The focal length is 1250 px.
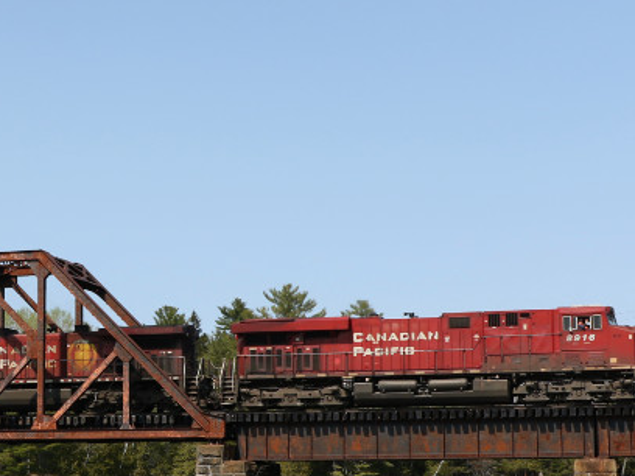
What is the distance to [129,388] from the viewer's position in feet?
170

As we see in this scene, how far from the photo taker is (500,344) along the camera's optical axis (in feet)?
182

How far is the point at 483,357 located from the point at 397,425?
537cm

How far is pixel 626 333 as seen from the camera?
54582 millimetres

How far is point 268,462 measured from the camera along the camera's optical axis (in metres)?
56.5

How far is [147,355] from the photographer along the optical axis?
54611 mm

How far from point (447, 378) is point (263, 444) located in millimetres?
8664

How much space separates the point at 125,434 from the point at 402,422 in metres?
11.6

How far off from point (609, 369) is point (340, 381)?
11321 mm

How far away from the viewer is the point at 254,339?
57867mm

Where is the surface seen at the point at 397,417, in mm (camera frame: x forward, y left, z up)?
(52604, -3303, -7511)

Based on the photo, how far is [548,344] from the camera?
55152 mm

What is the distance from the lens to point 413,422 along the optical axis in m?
52.6

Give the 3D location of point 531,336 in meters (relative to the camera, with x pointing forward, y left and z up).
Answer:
(55.29, -9.09, -4.30)

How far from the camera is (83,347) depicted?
183 ft

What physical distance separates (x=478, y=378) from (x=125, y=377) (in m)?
15.5

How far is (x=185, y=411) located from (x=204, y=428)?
1.08 m

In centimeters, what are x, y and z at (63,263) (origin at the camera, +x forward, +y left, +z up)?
(5265, 1088, -107)
